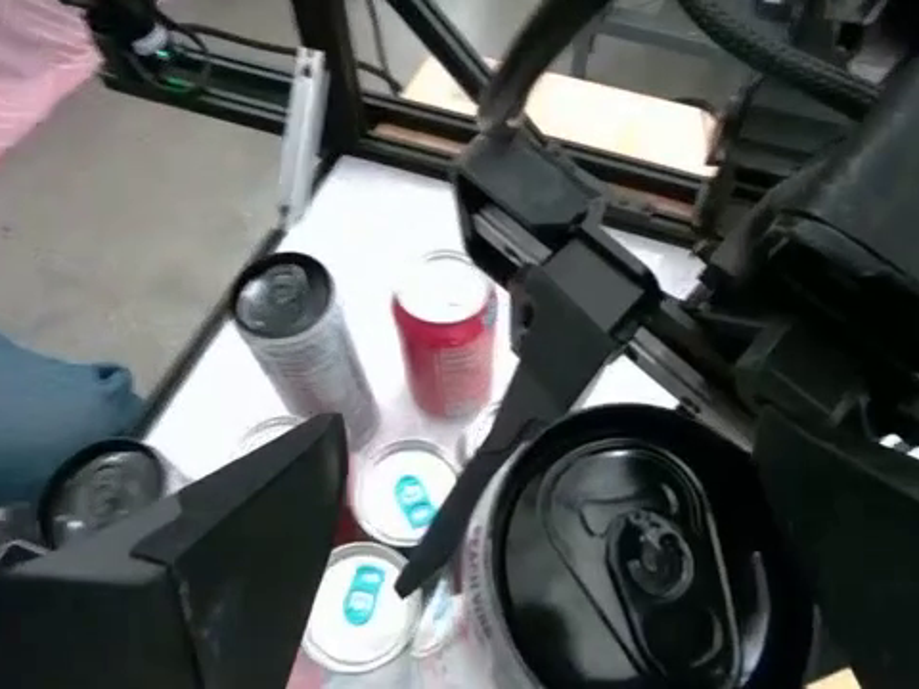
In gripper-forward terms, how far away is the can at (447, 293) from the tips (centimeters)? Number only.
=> 25
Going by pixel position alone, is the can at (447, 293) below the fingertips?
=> no
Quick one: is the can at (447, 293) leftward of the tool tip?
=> yes
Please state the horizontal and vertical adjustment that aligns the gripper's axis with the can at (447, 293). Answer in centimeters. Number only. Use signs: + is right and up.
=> -4, -4
